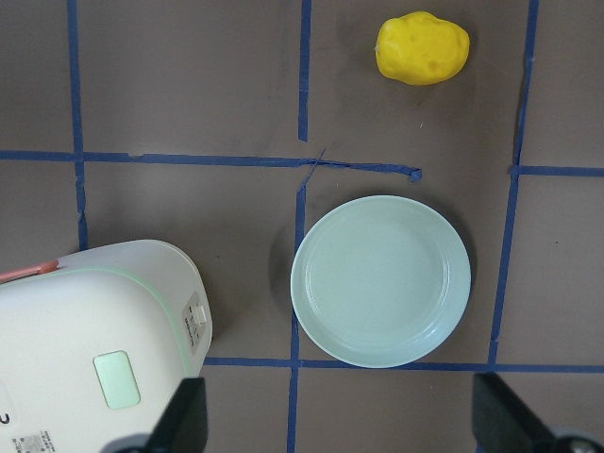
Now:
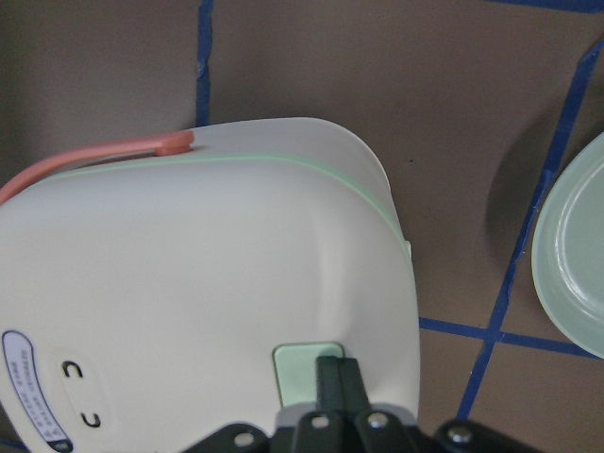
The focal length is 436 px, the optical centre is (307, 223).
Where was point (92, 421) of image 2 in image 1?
[5, 418]
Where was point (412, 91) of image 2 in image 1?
[210, 216]
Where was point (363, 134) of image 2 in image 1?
[186, 244]
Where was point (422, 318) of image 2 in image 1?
[249, 358]
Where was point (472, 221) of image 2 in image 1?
[262, 288]
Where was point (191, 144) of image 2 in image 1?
[57, 266]
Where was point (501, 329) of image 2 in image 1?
[299, 358]
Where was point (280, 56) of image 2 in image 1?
[128, 204]
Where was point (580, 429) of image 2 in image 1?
[372, 423]
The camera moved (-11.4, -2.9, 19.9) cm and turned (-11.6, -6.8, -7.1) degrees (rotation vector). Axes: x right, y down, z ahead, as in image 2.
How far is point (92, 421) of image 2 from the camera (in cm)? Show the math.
Match in image 1: (5, 418)
Lens distortion: small
With the camera's turn undone = (5, 418) rotated by (11.6, 6.8, 7.1) degrees = (76, 280)
Disparity in y = 280 - 421 = -141 px
Pixels from centre = 280 - 223 = 57 px
Depth = (focal length * move down - pixels from centre * move ahead) / disparity = (436 * (-2.9) - 57 * 19.9) / (-141) = (-1264.4 - 1134.3) / (-141) = -2398.7 / (-141) = 17.0 cm
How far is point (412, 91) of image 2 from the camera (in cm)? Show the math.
Match in image 1: (210, 216)
Lens distortion: small
With the camera's turn undone = (210, 216) rotated by (11.6, 6.8, 7.1) degrees = (268, 118)
Disparity in x = 268 - 412 = -144 px
Pixels from centre = 268 - 307 = -39 px
Depth = (focal length * move right - pixels from centre * move ahead) / disparity = (436 * (-11.4) - (-39) * 19.9) / (-144) = (-4970.4 - (-776.1)) / (-144) = -4194.3 / (-144) = 29.1 cm
